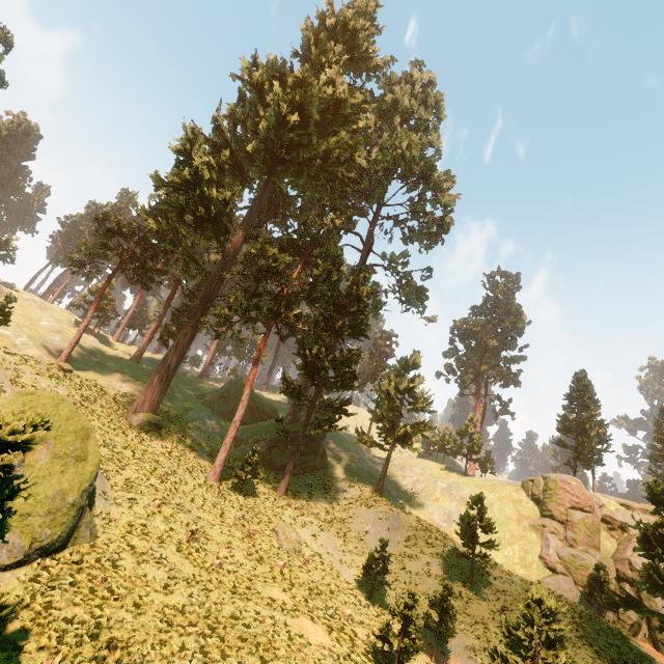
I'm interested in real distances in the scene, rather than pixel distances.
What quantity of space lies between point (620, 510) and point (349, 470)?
33.1 m

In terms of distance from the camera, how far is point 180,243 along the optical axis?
36.5m

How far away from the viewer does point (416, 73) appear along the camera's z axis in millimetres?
44906

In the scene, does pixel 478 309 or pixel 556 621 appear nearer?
pixel 556 621

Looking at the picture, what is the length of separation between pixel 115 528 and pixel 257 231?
30672 millimetres

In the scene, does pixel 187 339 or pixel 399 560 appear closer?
pixel 399 560

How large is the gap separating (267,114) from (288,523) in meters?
35.6

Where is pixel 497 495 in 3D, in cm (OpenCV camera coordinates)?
(1958, 1933, 3928)

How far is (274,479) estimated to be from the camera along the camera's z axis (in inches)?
1230

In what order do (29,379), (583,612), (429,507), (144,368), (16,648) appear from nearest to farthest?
(16,648), (29,379), (583,612), (429,507), (144,368)

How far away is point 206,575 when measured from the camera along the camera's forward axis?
47.8 ft

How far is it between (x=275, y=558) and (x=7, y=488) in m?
15.2

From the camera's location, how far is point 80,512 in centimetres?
1259

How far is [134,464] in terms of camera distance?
20.4 metres

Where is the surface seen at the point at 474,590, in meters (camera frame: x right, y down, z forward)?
(10.17, 18.46, 23.67)

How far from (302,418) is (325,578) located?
2045cm

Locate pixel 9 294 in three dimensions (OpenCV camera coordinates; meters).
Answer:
(-23.41, -2.75, 24.12)

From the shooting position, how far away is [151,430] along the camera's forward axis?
93.0 feet

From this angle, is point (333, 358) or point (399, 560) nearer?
point (399, 560)

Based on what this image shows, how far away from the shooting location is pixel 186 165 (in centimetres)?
2775

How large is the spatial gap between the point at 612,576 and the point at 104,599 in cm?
3837

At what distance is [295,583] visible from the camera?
17188mm

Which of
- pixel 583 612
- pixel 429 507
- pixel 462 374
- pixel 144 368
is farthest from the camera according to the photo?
pixel 462 374
